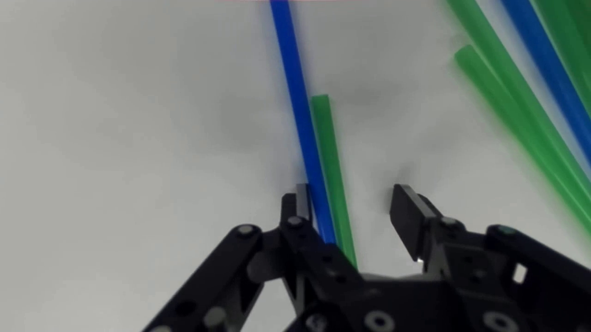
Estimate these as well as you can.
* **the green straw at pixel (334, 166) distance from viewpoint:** 16.2 centimetres.
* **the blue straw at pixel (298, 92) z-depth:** 15.2 centimetres.
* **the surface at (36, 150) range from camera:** 16.1 centimetres.
